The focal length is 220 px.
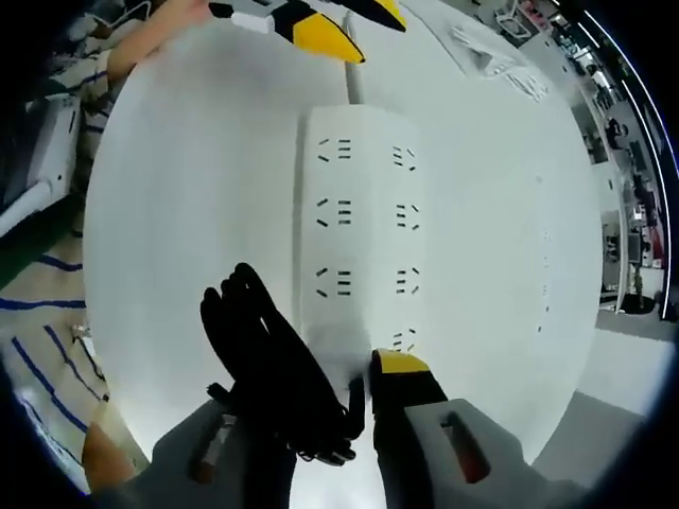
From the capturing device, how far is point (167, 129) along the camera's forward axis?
0.14m

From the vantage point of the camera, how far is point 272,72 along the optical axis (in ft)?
0.52

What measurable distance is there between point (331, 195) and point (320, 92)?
0.368 ft

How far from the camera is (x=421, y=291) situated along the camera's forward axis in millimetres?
158

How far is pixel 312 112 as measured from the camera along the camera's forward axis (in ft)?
0.47

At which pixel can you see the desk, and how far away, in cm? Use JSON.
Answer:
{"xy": [180, 191], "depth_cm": 14.7}

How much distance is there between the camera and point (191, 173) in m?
0.15

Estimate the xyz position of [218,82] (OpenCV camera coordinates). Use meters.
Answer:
(-0.118, -0.169, 0.148)

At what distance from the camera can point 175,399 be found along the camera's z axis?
142mm

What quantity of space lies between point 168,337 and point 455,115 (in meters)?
0.37

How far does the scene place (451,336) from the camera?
0.19 metres

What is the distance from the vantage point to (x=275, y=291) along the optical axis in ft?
0.53

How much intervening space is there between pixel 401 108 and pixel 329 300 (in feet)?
0.61

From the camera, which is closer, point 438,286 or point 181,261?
point 181,261

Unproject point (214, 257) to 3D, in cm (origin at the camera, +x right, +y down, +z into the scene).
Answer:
(-9.4, 0.3, 15.3)

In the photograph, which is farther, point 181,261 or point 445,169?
point 445,169

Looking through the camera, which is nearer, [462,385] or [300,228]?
[300,228]

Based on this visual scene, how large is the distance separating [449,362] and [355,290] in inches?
5.64
